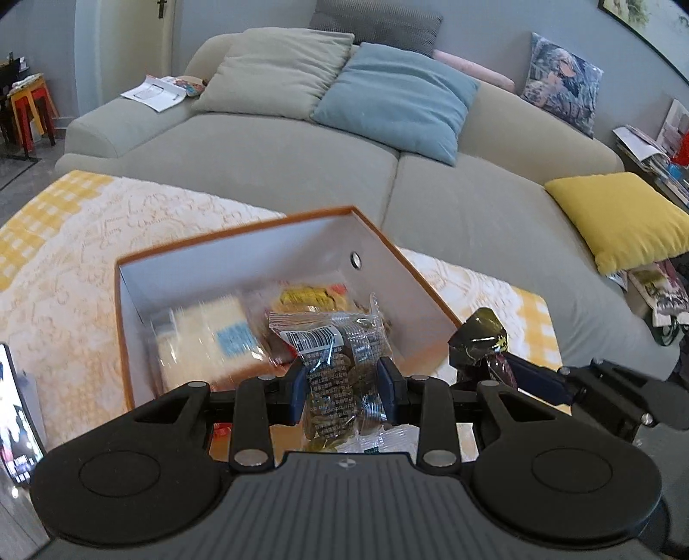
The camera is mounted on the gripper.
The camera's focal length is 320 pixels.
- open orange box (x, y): (123, 345)
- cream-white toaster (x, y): No cream-white toaster in view.
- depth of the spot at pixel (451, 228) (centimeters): 62.5
